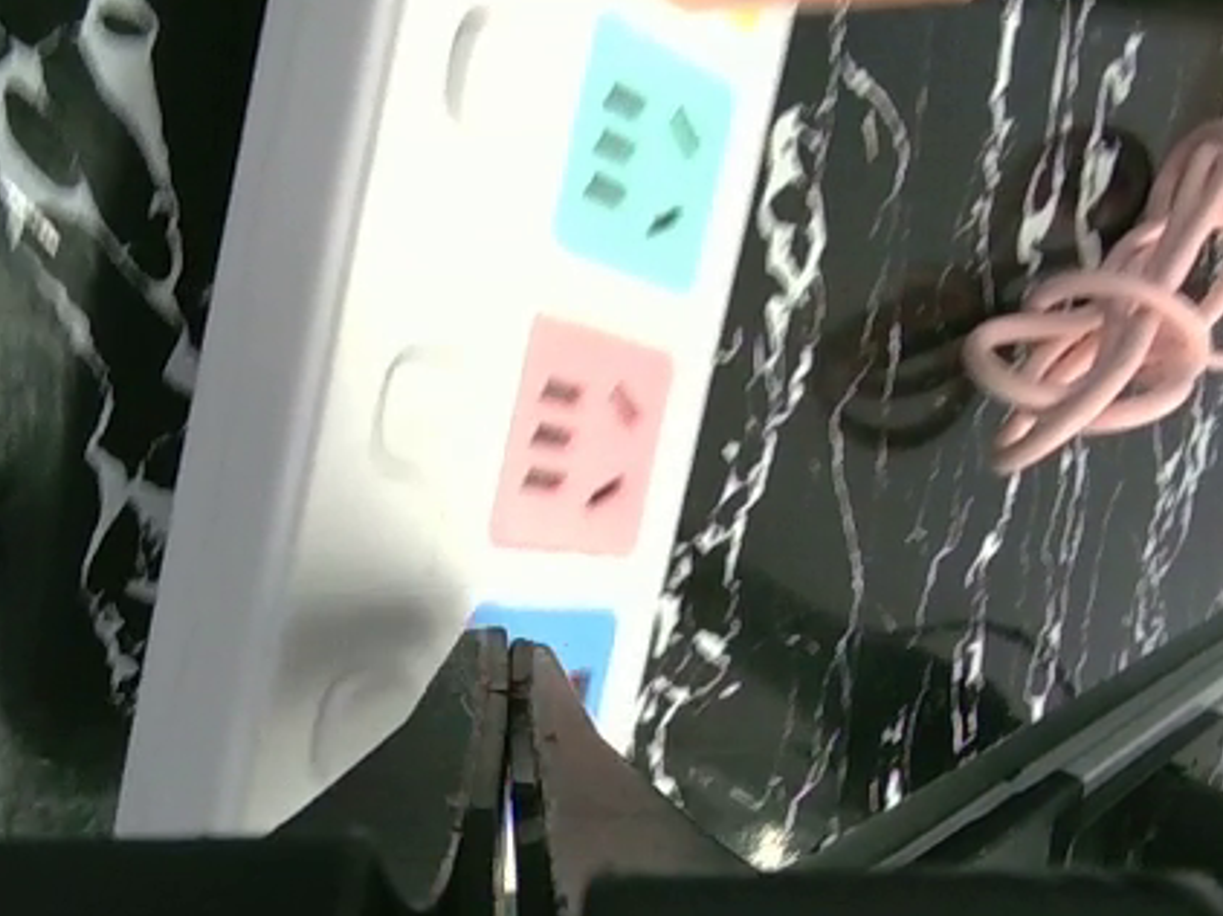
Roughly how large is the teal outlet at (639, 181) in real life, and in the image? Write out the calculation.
Physical size: about 3.2 cm
Edges: (620, 271), (669, 50)
Size in pixels = sqrt((669 - 620)^2 + (271 - 50)^2) = 226 px
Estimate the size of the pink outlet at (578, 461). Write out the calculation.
Physical size: about 3.2 cm
Edges: (561, 549), (605, 333)
Size in pixels = sqrt((605 - 561)^2 + (549 - 333)^2) = 220 px
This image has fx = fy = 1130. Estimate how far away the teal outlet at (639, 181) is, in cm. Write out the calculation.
Distance = focal length * physical size / size in pixels = 1130 * 3.2 / 226 = 16.0 cm
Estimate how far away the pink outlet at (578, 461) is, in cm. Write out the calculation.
Distance = focal length * physical size / size in pixels = 1130 * 3.2 / 220 = 16.4 cm
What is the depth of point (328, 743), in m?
0.145
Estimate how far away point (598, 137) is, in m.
0.154
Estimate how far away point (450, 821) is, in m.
0.085
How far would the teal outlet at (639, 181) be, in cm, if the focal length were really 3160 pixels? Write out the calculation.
Distance = focal length * physical size / size in pixels = 3160 * 3.2 / 226 = 44.7 cm
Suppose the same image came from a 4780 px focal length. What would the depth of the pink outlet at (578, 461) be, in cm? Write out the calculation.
Distance = focal length * physical size / size in pixels = 4780 * 3.2 / 220 = 69.5 cm
